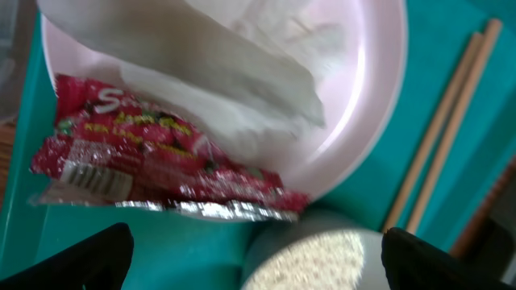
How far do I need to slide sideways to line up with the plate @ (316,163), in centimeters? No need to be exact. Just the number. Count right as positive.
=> 4
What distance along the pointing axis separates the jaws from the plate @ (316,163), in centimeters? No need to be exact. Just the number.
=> 8
